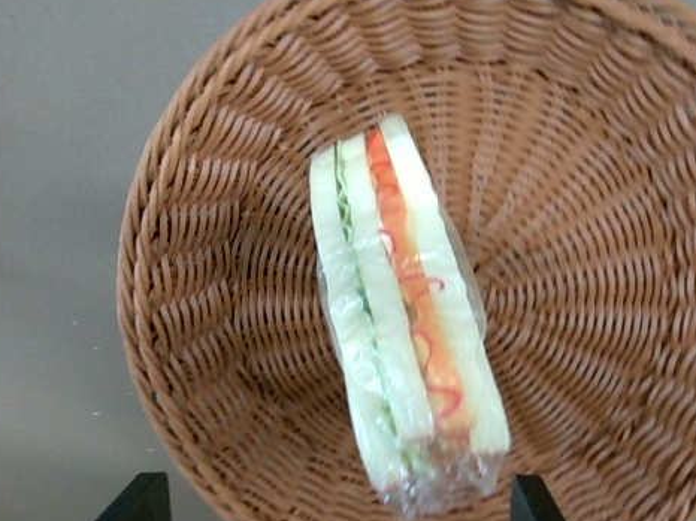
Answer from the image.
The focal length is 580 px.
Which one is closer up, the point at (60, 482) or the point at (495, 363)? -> The point at (495, 363)
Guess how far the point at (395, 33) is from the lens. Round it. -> About 25 cm
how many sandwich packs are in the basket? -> just one
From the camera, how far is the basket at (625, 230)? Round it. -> About 27 cm
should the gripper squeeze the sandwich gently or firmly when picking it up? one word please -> gently
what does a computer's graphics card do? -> it processes and renders the images that get shown on the screen.
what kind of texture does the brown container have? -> a woven wicker texture
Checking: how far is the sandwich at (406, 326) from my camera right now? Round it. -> About 20 cm
